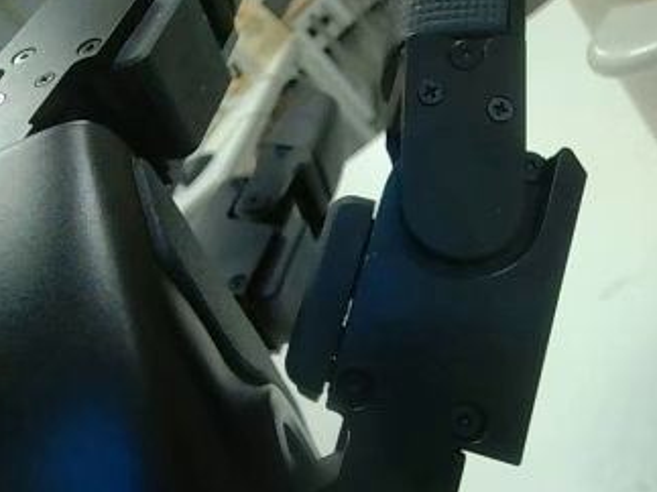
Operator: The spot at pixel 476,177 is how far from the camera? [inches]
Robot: about 3.0 in
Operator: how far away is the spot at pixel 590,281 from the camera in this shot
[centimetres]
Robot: about 26.5 cm
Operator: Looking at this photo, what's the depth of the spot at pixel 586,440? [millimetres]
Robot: about 210 mm
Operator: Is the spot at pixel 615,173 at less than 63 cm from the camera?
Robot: yes
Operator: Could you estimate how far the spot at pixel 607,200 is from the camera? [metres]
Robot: about 0.295 m
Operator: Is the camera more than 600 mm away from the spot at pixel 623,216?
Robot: no
